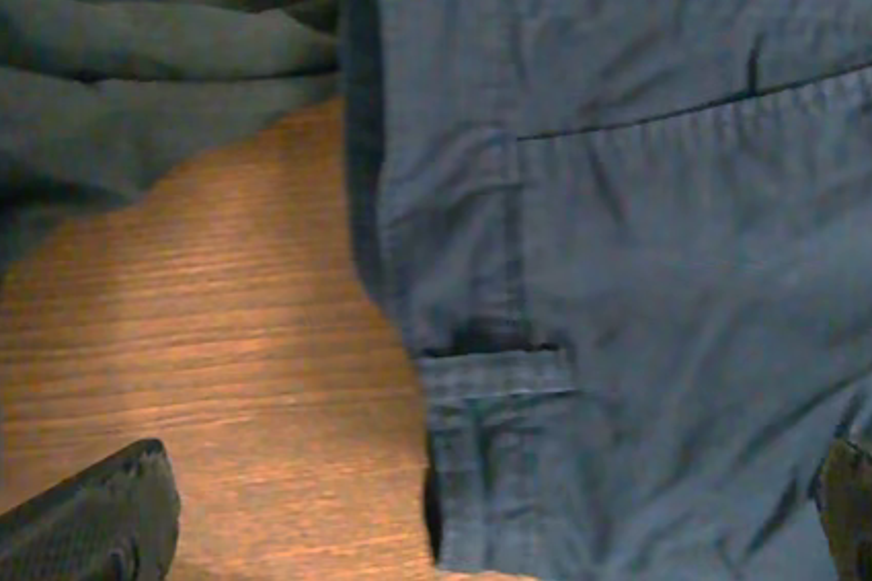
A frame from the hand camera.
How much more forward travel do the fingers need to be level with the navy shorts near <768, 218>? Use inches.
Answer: About 4.9 in along the axis.
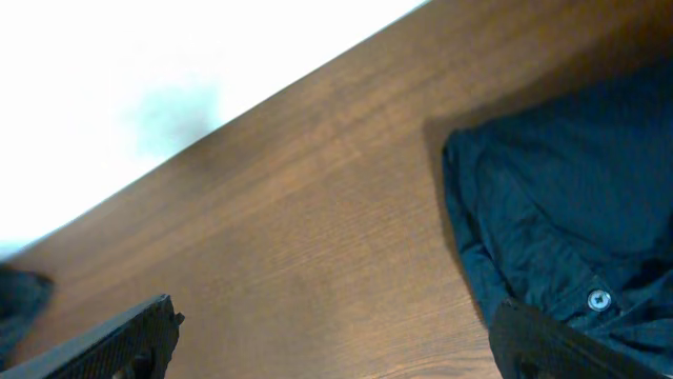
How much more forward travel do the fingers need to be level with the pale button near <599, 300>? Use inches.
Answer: About 7.2 in along the axis.
